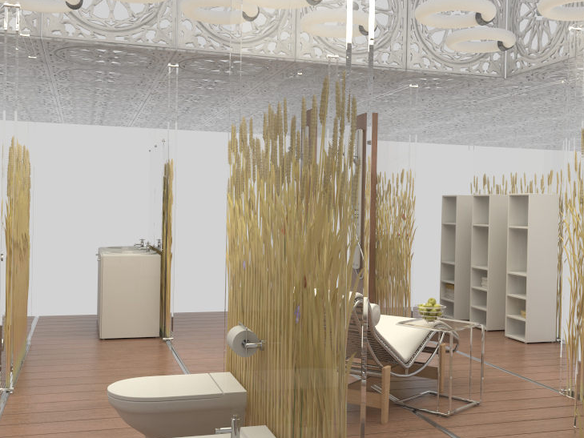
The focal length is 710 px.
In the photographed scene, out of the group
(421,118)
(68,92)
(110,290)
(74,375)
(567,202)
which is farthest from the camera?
(421,118)

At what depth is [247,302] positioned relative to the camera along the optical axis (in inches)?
131

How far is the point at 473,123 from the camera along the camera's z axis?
8.54 meters

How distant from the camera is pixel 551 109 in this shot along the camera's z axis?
23.3 feet

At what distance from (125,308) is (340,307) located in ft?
16.4

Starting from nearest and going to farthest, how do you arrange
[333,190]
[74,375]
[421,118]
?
[333,190] < [74,375] < [421,118]

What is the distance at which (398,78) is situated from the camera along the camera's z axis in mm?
8087

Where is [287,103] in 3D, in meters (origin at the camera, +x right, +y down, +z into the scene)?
(-0.02, -0.44, 2.73)

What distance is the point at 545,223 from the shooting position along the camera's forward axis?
22.7 feet

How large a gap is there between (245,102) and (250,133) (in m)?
0.20

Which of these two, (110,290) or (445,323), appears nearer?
(445,323)

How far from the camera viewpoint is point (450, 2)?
597 centimetres

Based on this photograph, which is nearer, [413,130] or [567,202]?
[567,202]

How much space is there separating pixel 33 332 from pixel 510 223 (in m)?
4.90

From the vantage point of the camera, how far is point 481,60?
7.93 metres

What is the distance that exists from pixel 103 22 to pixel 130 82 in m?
2.12

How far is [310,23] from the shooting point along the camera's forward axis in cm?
246

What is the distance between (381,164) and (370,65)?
6005mm

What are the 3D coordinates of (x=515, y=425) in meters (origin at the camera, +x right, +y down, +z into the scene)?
(1.35, 1.25, 4.25)

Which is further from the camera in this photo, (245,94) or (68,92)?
(68,92)

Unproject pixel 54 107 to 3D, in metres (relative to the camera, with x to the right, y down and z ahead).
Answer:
(-3.77, -1.77, 11.43)

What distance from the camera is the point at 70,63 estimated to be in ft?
25.5

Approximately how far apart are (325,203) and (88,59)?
6.02 meters
